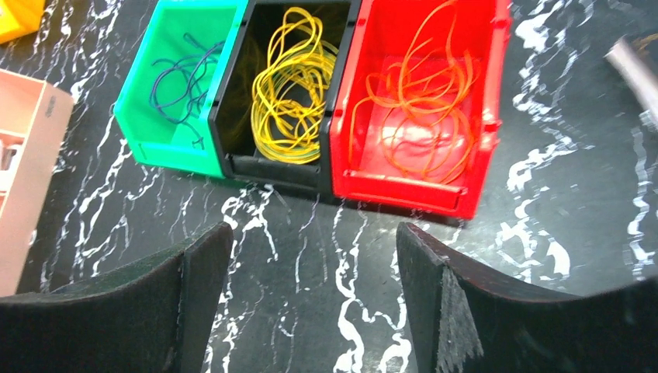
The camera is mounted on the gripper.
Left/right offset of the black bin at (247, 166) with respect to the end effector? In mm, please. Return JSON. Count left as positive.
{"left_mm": 69}

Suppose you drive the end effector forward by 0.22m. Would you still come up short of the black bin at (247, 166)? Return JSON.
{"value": false}

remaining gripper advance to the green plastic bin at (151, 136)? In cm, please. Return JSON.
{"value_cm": 21.1}

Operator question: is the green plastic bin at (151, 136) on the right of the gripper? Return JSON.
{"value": false}

